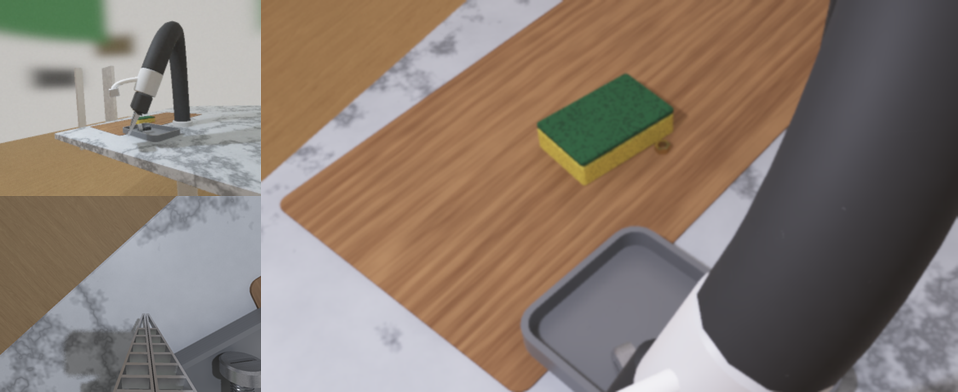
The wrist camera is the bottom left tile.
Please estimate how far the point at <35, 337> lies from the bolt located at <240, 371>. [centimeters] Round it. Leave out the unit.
20
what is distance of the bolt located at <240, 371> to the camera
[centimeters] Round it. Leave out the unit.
13
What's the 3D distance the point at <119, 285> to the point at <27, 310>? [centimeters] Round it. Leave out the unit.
97
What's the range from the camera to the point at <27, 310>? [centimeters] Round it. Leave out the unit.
91
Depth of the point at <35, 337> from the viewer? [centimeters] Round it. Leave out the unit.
15
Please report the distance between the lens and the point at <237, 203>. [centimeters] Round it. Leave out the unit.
15
